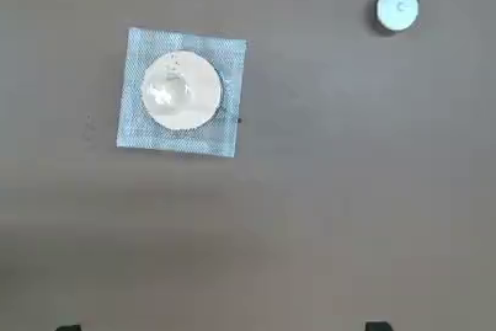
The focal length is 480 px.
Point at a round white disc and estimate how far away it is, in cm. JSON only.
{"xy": [182, 90], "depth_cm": 50.1}
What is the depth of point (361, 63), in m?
0.631
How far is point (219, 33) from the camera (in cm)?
62.6
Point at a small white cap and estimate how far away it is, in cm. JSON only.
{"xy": [396, 10], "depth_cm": 59.6}
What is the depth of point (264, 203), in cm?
64.6
